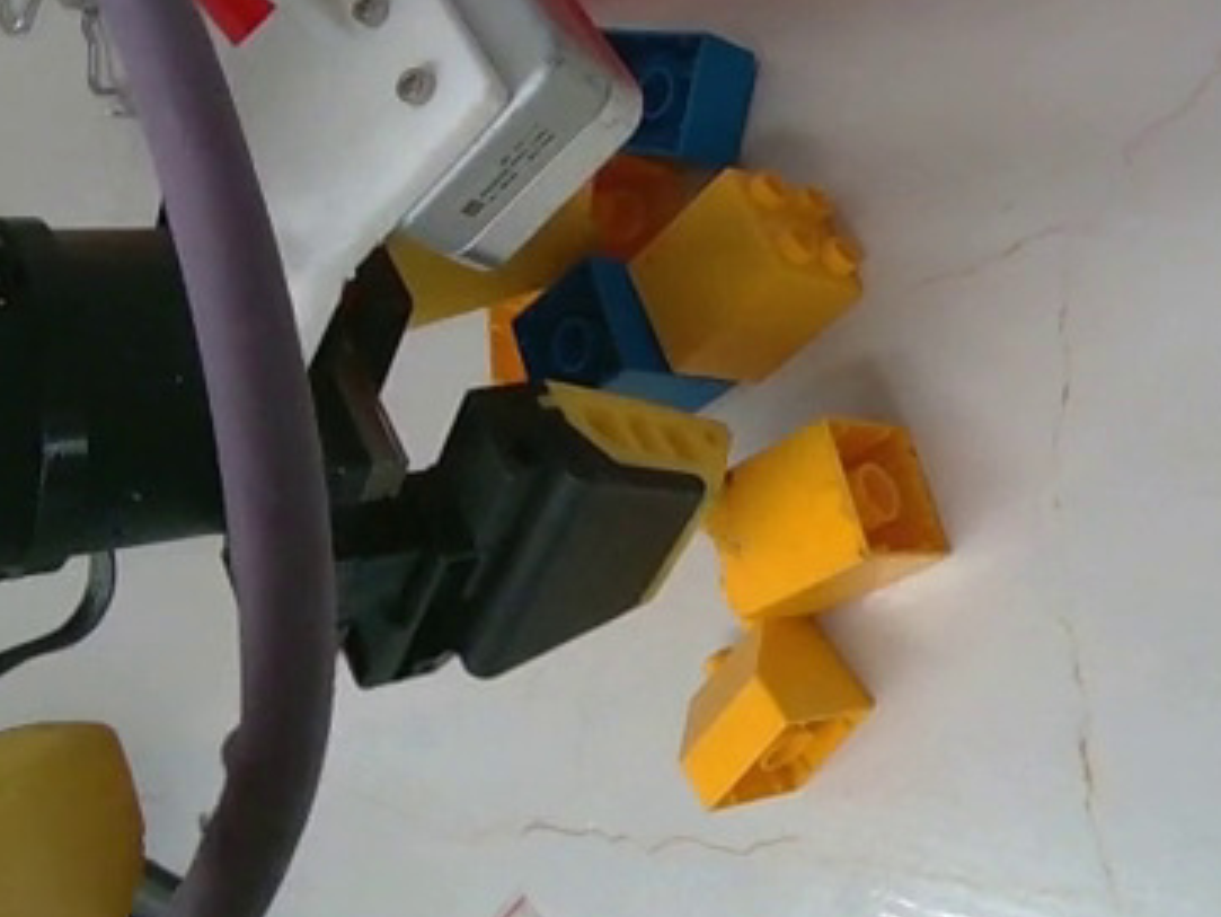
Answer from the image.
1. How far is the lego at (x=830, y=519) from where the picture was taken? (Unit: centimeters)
27.5 cm
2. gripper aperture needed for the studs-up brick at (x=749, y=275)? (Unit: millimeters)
51 mm
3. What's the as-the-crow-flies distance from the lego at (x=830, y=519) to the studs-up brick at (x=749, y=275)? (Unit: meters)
0.058 m
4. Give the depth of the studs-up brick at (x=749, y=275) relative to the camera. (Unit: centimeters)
29.6 cm
